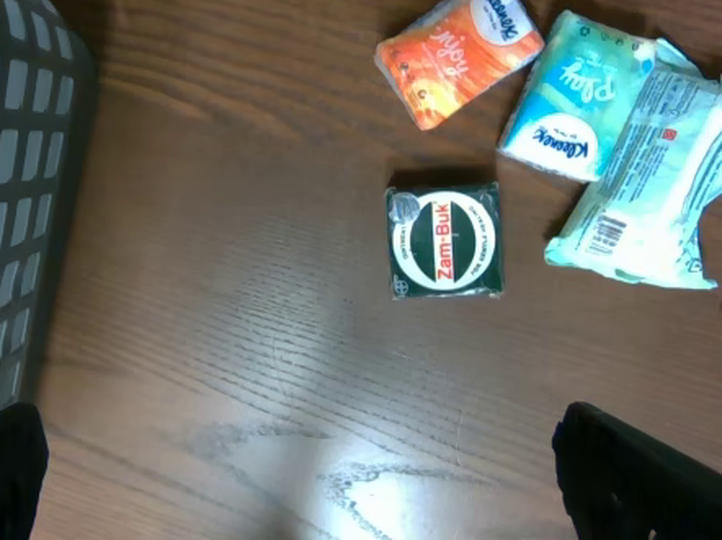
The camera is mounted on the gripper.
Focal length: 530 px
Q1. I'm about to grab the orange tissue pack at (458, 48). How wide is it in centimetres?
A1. Around 5.0 centimetres, I'd say.

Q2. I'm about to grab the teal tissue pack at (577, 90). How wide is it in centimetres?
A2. Around 5.2 centimetres, I'd say.

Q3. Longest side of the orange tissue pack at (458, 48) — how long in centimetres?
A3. My estimate is 7.5 centimetres.

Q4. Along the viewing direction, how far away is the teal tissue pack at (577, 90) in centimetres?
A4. The teal tissue pack at (577, 90) sits about 26.7 centimetres away.

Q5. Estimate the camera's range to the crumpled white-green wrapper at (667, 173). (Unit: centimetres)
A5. Depth: 25.9 centimetres.

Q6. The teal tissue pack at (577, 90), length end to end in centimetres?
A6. Probably 7.5 centimetres.

